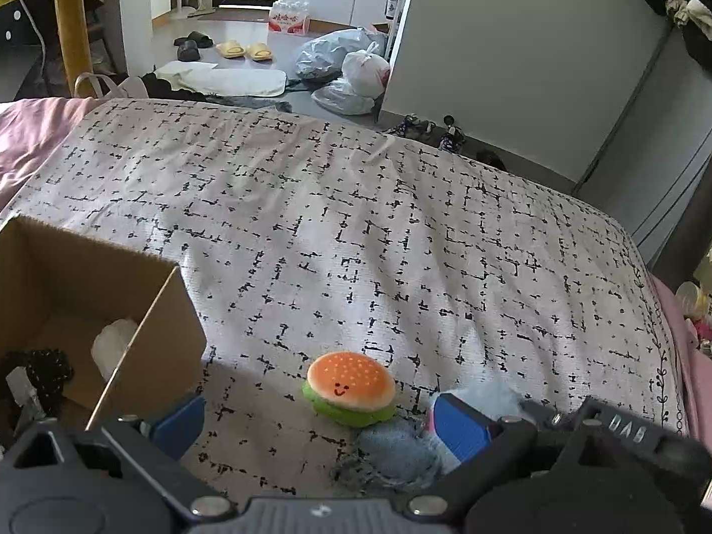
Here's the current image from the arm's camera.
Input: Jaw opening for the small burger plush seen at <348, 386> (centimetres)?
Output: 5.7 cm
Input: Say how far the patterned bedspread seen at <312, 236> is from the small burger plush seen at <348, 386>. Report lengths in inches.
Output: 6.3 in
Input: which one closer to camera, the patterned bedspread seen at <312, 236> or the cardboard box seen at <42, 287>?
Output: the cardboard box
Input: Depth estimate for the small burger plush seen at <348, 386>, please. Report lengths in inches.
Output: 9.0 in
